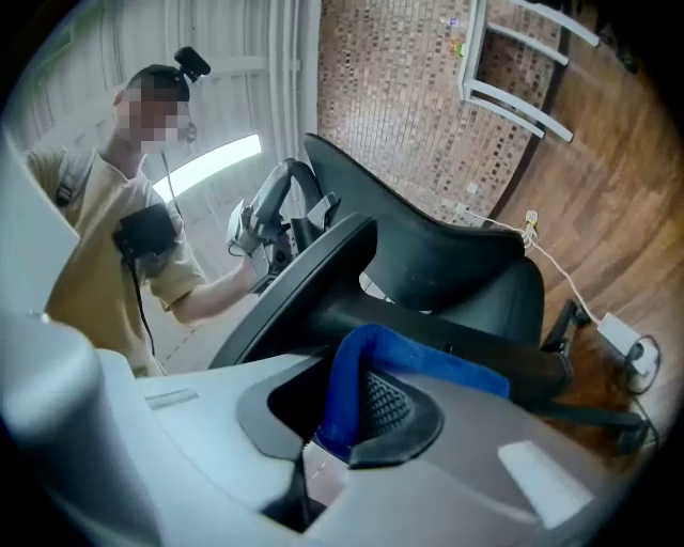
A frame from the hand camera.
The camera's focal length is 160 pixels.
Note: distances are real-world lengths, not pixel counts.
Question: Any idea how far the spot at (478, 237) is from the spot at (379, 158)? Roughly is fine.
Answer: About 6 feet, straight-line.

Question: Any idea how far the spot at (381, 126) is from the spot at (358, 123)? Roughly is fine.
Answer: About 1 foot, straight-line.

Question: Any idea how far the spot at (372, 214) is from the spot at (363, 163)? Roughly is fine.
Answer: About 6 feet, straight-line.

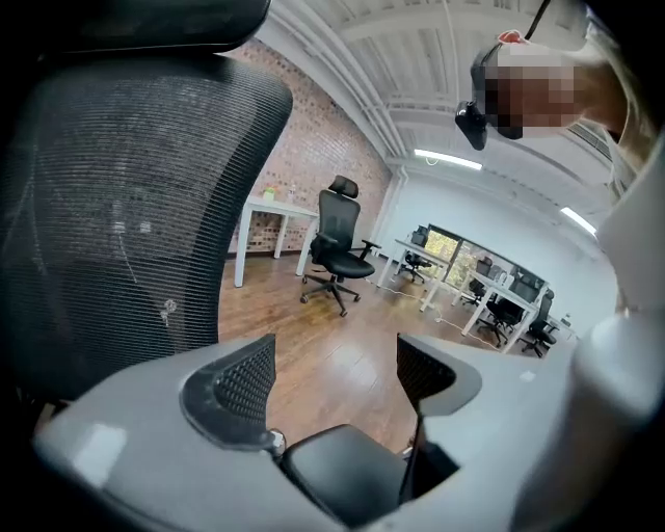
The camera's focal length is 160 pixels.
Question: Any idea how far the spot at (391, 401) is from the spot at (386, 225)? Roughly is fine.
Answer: About 13 feet, straight-line.

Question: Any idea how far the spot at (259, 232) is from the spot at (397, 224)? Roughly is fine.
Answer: About 11 feet, straight-line.

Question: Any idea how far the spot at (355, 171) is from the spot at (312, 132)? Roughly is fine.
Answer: About 4 feet, straight-line.

